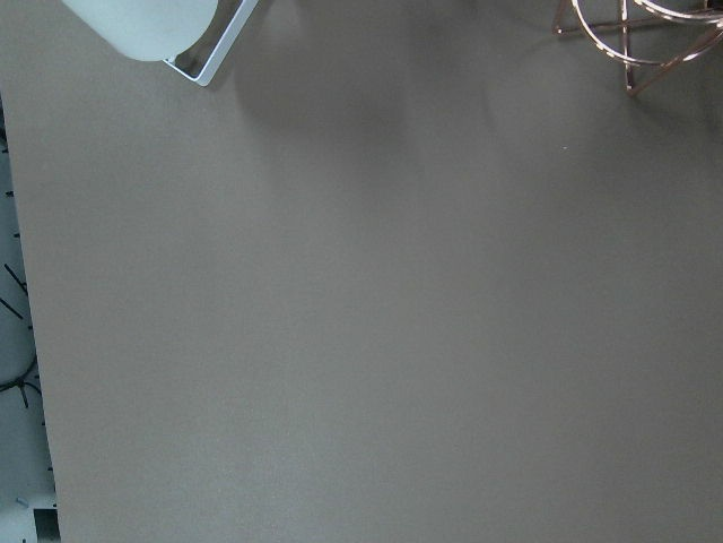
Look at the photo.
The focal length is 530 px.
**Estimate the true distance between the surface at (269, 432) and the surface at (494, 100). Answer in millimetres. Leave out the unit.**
287

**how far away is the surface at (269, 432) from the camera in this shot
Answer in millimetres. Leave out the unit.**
396

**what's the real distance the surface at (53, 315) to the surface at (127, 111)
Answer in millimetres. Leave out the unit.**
173

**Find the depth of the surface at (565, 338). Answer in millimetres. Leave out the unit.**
353

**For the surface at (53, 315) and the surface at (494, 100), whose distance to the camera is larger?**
surface at (53, 315)

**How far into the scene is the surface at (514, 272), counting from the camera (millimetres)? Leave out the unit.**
355

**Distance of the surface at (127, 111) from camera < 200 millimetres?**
Nope.

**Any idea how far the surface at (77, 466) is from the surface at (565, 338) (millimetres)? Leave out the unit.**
395

